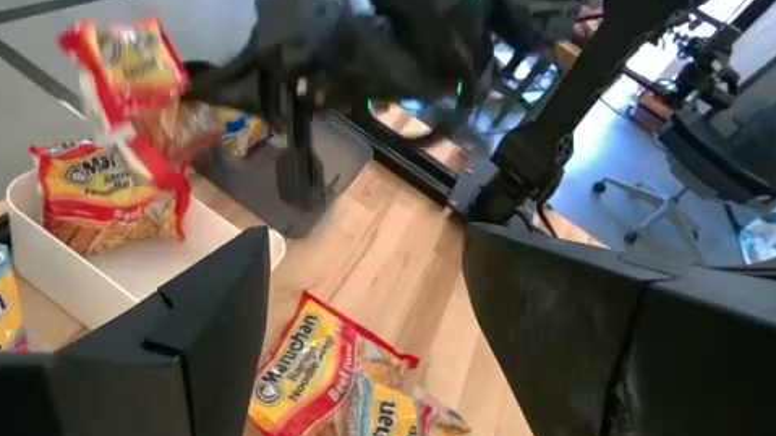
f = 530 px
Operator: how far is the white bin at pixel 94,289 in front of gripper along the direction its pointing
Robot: 0.231 m
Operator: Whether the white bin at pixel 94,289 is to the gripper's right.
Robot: no
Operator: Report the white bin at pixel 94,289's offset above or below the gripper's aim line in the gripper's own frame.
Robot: down 0.166 m
